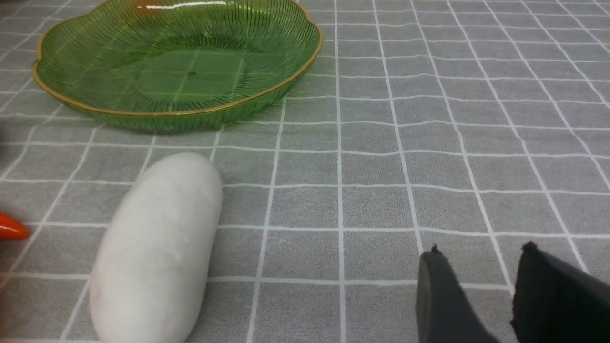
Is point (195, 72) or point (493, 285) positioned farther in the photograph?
point (195, 72)

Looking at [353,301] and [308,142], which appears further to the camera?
[308,142]

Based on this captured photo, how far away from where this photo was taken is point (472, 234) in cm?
27.0

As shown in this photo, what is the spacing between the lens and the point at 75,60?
1.268ft

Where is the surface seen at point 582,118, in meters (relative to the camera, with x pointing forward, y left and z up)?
(0.356, -0.220, 0.050)

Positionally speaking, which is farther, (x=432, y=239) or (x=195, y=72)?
(x=195, y=72)

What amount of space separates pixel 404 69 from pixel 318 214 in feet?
0.673

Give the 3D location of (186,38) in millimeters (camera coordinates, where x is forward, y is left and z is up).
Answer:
(452, 133, 147)

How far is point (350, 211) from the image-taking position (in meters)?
0.283

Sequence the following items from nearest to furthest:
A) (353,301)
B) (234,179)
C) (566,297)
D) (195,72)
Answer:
(566,297), (353,301), (234,179), (195,72)

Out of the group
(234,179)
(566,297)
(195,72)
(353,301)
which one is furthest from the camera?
(195,72)

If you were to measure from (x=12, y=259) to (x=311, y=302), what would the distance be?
179 mm

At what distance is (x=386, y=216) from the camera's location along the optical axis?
28.1 cm

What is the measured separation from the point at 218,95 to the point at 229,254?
177 millimetres

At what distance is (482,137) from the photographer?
1.113ft

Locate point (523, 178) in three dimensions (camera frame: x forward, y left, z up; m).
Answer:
(0.305, -0.147, 0.000)

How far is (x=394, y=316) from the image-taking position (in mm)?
230

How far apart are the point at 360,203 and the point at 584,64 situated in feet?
0.960

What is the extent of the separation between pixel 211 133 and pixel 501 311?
0.237m

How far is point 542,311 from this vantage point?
0.313 ft

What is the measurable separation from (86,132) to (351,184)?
0.215 meters

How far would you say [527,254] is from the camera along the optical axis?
0.343 feet

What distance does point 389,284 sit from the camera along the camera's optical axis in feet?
0.800
